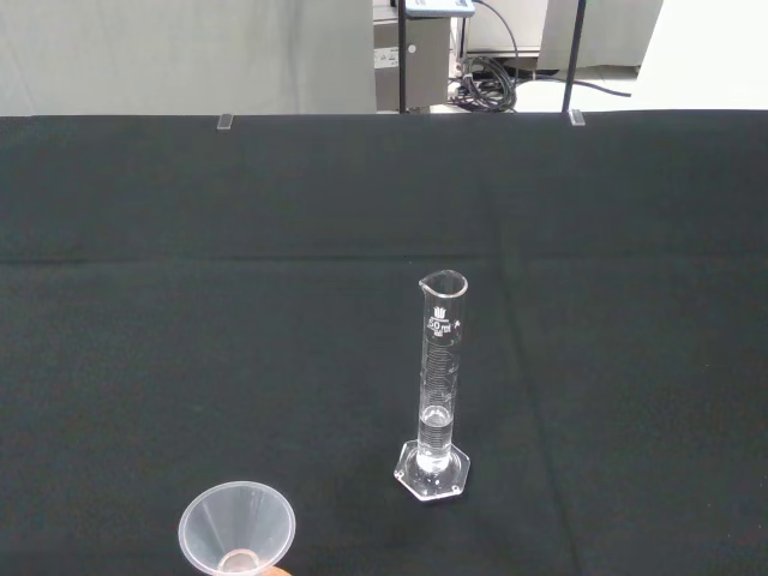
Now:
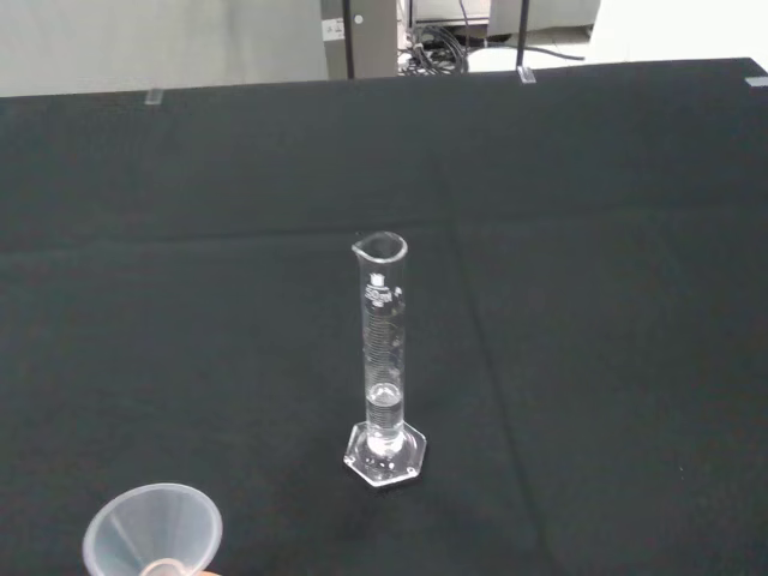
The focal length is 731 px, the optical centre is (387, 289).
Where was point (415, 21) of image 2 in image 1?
[466, 51]
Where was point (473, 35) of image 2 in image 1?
[522, 67]
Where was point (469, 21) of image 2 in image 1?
[519, 53]
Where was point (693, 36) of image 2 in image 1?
[740, 84]
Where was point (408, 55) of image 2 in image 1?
[457, 84]
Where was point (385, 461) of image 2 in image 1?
[432, 478]
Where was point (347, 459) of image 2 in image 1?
[397, 473]
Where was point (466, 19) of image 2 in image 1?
[516, 51]
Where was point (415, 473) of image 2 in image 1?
[459, 491]
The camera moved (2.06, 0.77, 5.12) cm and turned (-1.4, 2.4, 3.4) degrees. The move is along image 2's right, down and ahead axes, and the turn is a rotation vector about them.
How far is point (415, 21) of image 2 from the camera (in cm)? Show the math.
Same point in image 1: (466, 51)
Lens distortion: small
With the camera's turn undone = (466, 51) rotated by (1.4, -2.4, -3.4) degrees = (421, 29)
Parallax in y = 29 - 21 = 8 px, too small to triangulate
Depth by eye: about 260.4 cm
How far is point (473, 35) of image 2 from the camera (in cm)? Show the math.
Same point in image 1: (522, 67)
Lens distortion: small
With the camera's turn undone = (522, 67) rotated by (1.4, -2.4, -3.4) degrees = (478, 42)
Parallax in y = 42 - 35 = 7 px, too small to triangulate
Depth by eye: about 260.5 cm
